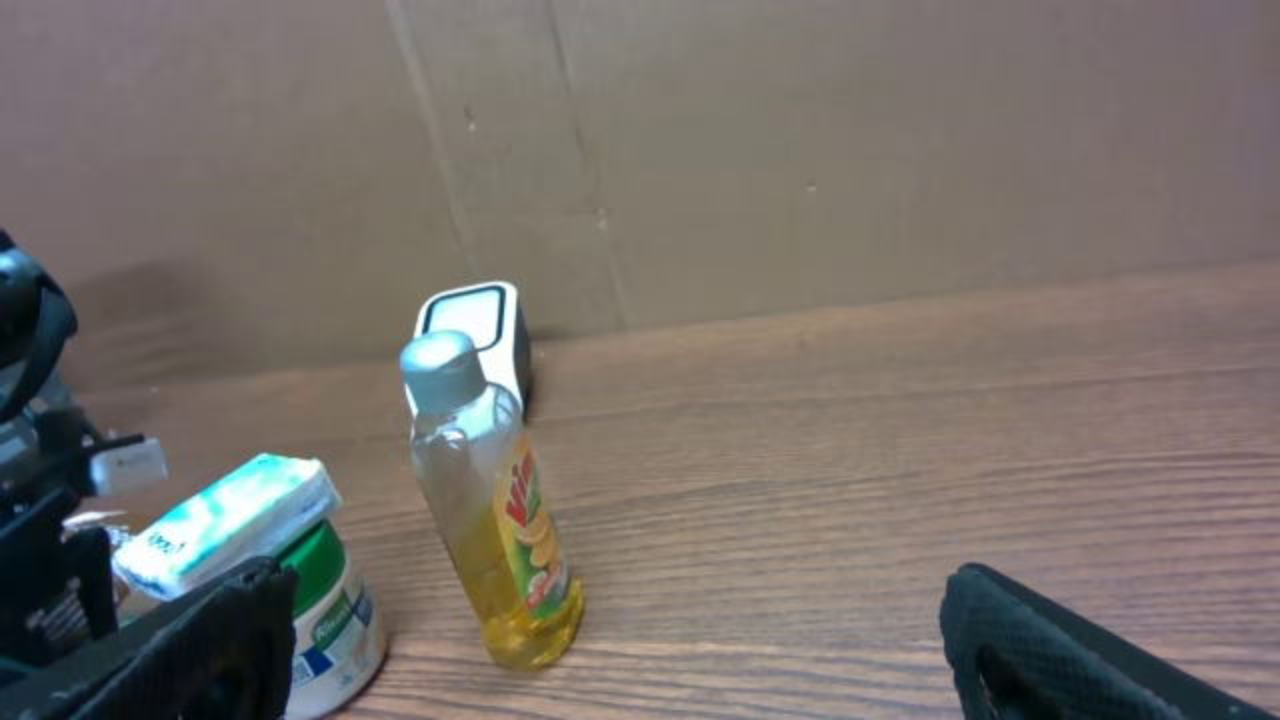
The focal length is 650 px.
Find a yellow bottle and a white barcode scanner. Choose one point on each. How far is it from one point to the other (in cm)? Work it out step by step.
Yellow bottle: pixel (473, 459), depth ~ 26.9 cm
White barcode scanner: pixel (477, 309), depth ~ 54.6 cm
Gap across the image ~ 10.6 cm
Depth gap = 54.6 - 26.9 = 27.7 cm
Straight-line distance = sqrt(gap across the image**2 + depth gap**2) = sqrt(10.6**2 + 27.7**2) = 29.7 cm
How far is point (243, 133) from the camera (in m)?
0.64
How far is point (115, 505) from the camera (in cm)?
53.9
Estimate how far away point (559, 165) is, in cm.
58.7
